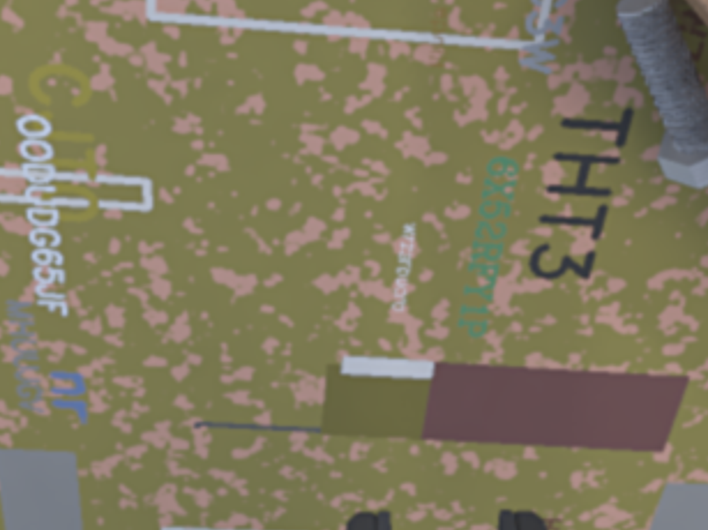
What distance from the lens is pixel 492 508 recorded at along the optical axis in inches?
17.08

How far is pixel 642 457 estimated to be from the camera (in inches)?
16.34

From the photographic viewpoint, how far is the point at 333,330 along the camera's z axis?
370mm

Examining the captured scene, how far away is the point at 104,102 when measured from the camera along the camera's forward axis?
0.31 metres

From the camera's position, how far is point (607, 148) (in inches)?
12.63

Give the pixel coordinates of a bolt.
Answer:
(679, 95)
